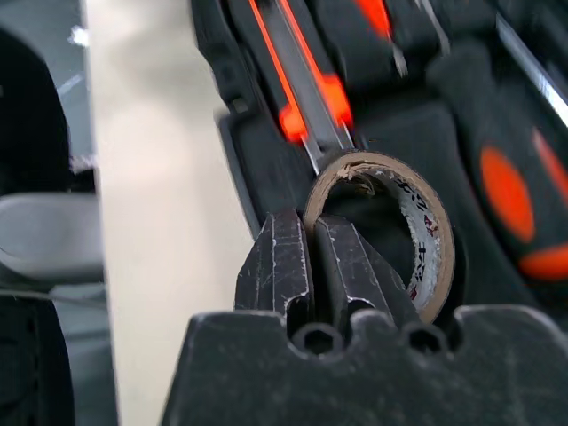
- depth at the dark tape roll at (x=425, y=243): 11 cm
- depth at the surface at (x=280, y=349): 6 cm
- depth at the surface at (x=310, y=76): 14 cm
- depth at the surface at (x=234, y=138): 13 cm
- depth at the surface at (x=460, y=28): 14 cm
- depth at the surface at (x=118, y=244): 15 cm
